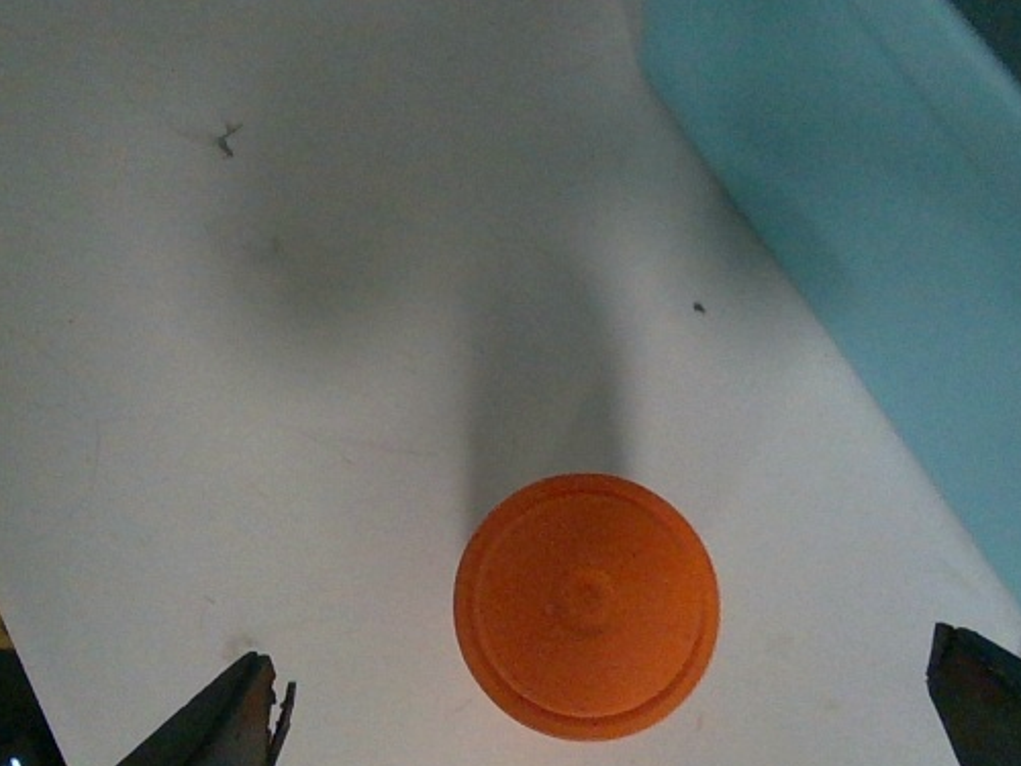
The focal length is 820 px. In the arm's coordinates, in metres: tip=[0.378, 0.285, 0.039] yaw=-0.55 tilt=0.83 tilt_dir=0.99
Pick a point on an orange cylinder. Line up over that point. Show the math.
Orange cylinder: at (587, 605)
Where the gripper would land: (545, 677)
Offset right in the picture: about 0.007 m
Offset up in the picture: about 0.012 m
Picture right, in the arm's axes = (cos(yaw), sin(yaw)) = (cos(-0.55), sin(-0.55)) = (0.853, -0.523)
Picture up, in the arm's axes = (-sin(yaw), cos(yaw)) = (0.523, 0.853)
Move = offset right * picture right + offset up * picture up = 0.007 * (0.853, -0.523) + 0.012 * (0.523, 0.853) = (0.012, 0.007) m
Target = tip + move = (0.378, 0.285) + (0.012, 0.007) = (0.390, 0.292) m
Length of the move = sqrt(0.012^2 + 0.007^2) = 0.014 m
Lined up to begin with (within 0.02 m)? 0.014 < 0.02, so yes
